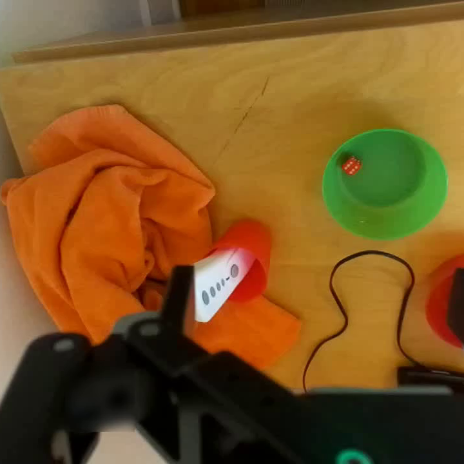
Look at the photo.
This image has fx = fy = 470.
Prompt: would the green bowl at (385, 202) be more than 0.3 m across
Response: Nope

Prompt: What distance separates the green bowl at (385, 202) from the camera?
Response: About 52.2 cm

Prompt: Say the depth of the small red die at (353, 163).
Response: About 49.3 cm

